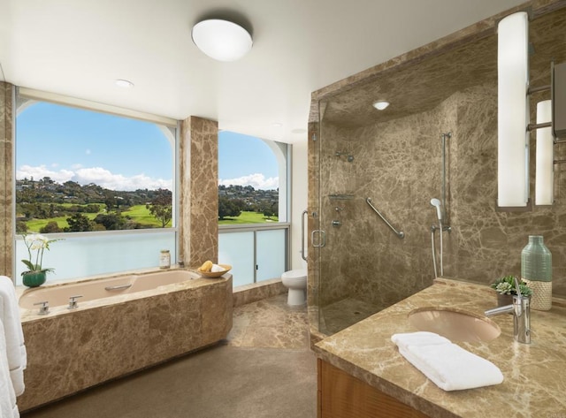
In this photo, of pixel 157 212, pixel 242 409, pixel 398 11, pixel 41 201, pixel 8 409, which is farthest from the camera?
pixel 157 212

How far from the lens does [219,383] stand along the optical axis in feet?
6.89

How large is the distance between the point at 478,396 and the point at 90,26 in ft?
8.11

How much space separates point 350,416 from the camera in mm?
856

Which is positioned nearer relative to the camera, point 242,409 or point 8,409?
point 8,409

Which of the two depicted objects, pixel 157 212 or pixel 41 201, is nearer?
pixel 41 201

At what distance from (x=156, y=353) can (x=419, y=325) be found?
211 centimetres

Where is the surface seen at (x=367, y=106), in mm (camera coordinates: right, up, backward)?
(841, 1021, -2693)

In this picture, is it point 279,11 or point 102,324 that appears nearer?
point 279,11

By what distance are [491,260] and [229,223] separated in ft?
9.94

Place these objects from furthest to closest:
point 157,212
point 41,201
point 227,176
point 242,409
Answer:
point 227,176 > point 157,212 > point 41,201 > point 242,409

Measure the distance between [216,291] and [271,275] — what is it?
1.85 m

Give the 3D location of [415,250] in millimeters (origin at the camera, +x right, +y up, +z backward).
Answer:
(1434, -451, -2936)

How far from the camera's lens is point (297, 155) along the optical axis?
459 centimetres

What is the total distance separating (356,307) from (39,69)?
3772 mm

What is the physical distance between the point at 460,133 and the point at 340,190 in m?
1.34

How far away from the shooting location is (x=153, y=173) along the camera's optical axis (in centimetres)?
332

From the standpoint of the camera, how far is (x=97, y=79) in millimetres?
2336

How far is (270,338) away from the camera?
279cm

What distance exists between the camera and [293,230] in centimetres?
467

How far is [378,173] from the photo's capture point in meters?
3.21

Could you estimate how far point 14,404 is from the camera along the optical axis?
1099 mm

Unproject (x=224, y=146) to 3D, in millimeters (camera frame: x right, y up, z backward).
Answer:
(-855, 913, -3936)
